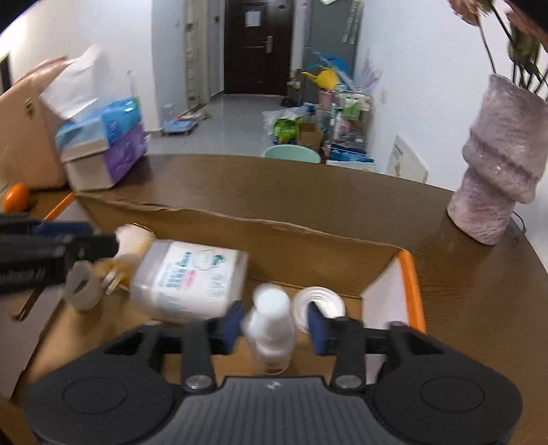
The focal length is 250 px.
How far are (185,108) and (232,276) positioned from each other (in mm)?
3428

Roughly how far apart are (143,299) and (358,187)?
12.63 inches

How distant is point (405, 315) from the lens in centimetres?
14.1

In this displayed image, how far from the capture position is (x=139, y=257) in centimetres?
19.0

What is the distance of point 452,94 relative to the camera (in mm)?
603

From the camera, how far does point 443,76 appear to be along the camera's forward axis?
63.9 centimetres

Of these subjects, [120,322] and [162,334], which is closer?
[162,334]

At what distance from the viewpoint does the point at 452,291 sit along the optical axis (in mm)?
231

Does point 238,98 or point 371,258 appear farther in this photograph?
point 238,98

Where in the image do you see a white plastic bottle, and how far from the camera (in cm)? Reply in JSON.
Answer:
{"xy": [270, 328], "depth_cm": 12.0}

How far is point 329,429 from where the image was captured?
0.041m

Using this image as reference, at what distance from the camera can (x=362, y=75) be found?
1.726 meters

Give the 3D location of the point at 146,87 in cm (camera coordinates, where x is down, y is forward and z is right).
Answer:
(-159.7, 194.0, -128.9)

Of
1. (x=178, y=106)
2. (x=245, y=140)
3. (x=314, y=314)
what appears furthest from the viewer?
(x=178, y=106)

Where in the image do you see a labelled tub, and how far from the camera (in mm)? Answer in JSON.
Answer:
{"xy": [188, 280], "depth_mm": 174}

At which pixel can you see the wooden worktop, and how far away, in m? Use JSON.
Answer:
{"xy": [480, 308], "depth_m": 0.213}

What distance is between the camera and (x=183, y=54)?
2305mm

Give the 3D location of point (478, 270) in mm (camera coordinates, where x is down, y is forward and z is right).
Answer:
(30, 254, 265)

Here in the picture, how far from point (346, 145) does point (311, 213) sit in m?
1.628

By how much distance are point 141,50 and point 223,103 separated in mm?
1981
